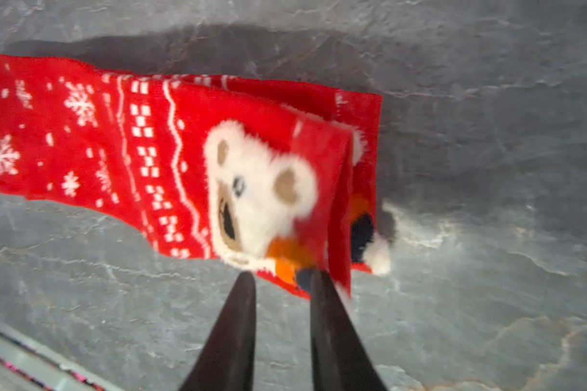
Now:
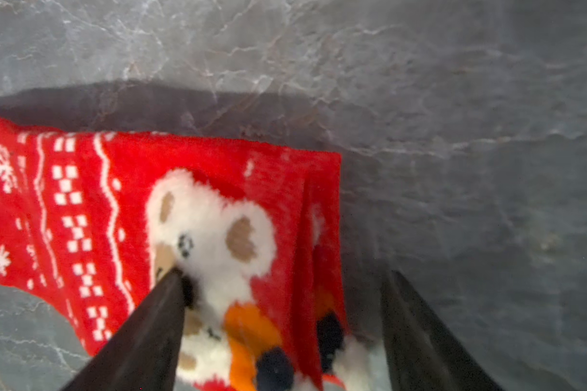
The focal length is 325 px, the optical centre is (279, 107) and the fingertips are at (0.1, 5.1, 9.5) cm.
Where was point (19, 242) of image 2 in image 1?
[88, 168]
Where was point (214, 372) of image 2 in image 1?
[263, 266]
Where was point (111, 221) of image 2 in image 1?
[175, 154]
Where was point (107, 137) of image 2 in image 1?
[173, 84]
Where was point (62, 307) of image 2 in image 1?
[135, 218]
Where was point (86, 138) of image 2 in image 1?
[157, 83]
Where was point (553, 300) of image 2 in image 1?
[529, 204]
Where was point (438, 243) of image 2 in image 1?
[449, 164]
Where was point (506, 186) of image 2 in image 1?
[503, 120]
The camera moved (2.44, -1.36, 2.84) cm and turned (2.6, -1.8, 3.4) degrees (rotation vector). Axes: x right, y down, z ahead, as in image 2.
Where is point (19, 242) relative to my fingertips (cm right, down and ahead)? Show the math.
Match in image 1: (88, 168)
Lens distortion: small
With the camera's turn undone = (88, 168) rotated by (-2.6, 1.8, -3.4) degrees = (104, 193)
Disparity in x = 104 - 19 = 85 px
Pixels from centre = 104 - 279 = -175 px
Depth = (focal length * move right - pixels from centre * move ahead) / disparity = (325 * 2.44 - (-175) * 2.84) / 85 = (793 - (-497)) / 85 = 1290 / 85 = 15.2 cm
Right of the camera ≈ -12.2 cm
Down from the camera ≈ 5.9 cm
From the fingertips = (right, down, depth) - fingertips = (-12.2, 5.9, 15.2) - (0.1, 5.1, 9.5) = (-12.3, 0.8, 5.7) cm
If I closed now, would that point be between the fingertips? no
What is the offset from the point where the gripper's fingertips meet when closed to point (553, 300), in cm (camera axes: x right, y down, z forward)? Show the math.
Match in image 1: (529, 204)
Lens distortion: small
With the camera's turn undone = (529, 204) rotated by (-2.6, 1.8, -3.4) degrees = (555, 207)
Disparity in y = 207 - 300 = -93 px
Pixels from centre = 207 - 107 = 100 px
Depth = (focal length * move down - pixels from centre * move ahead) / disparity = (325 * (-1.36) - 100 * 2.84) / (-93) = (-442 - 284) / (-93) = -726 / (-93) = 7.8 cm
Right of the camera ≈ 6.6 cm
Down from the camera ≈ 4.3 cm
From the fingertips = (right, down, depth) - fingertips = (6.6, 4.3, 7.8) - (0.1, 5.1, 9.5) = (6.5, -0.8, -1.7) cm
If I closed now, would that point be between the fingertips? no
